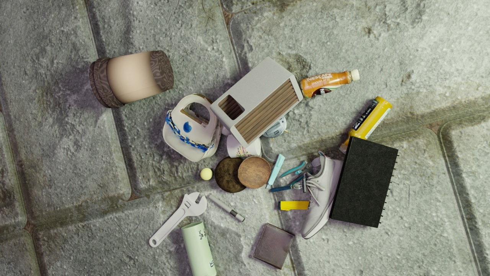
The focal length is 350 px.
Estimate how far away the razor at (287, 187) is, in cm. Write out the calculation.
Opposite edges: (270, 189), (302, 185)
Real span parallel to the image plane ≈ 9.8 cm
Apparent span = √((302 - 270)² + (189 - 185)²) = 32 px
Distance from the camera = focal length · real span / apparent span = 350 · 9.8 / 32 = 107.2 cm
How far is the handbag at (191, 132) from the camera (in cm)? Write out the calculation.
Opposite edges: (193, 93), (193, 162)
Real span parallel to the image plane ≈ 21.7 cm
Apparent span = 162 - 93 = 69 px
Distance from the camera = focal length · real span / apparent span = 350 · 21.7 / 69 = 110.1 cm
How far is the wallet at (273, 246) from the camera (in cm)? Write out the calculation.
Opposite edges: (280, 228), (266, 263)
Real span parallel to the image plane ≈ 11.8 cm
Apparent span = √((280 - 266)² + (263 - 228)²) = 38 px
Distance from the camera = focal length · real span / apparent span = 350 · 11.8 / 38 = 108.7 cm
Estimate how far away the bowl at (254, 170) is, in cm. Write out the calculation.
Opposite edges: (237, 172), (271, 172)
Real span parallel to the image plane ≈ 10.4 cm
Apparent span = 271 - 237 = 34 px
Distance from the camera = focal length · real span / apparent span = 350 · 10.4 / 34 = 107.1 cm
